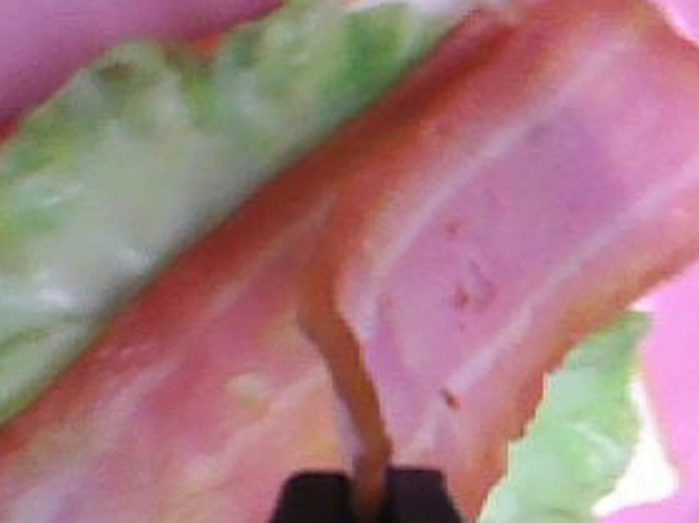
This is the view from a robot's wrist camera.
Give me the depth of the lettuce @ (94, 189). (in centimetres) About 17cm.
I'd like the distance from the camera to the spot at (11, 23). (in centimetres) It's roughly 18cm from the lens.
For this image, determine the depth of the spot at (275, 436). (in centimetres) 18cm from the camera.
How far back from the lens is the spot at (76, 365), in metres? I'd estimate 0.17m.
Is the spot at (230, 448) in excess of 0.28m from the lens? no
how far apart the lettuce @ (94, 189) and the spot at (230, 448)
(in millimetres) Looks like 42mm.
